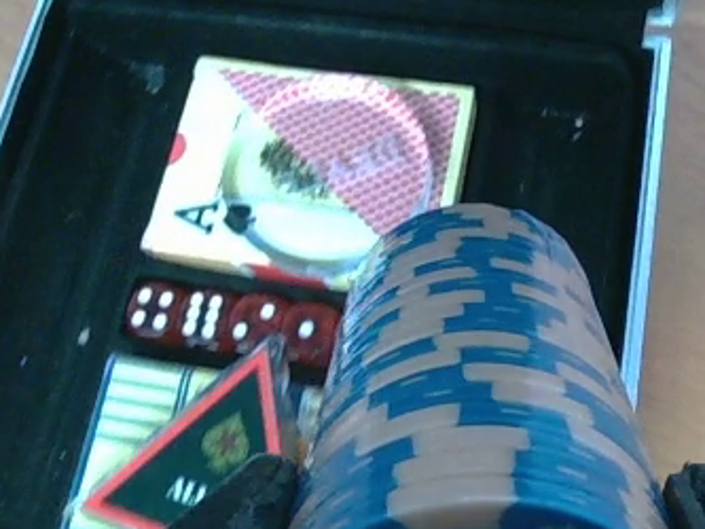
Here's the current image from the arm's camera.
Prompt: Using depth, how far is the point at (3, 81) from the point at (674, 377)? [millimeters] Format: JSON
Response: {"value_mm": 258}

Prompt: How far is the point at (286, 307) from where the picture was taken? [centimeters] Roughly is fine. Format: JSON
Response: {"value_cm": 25}

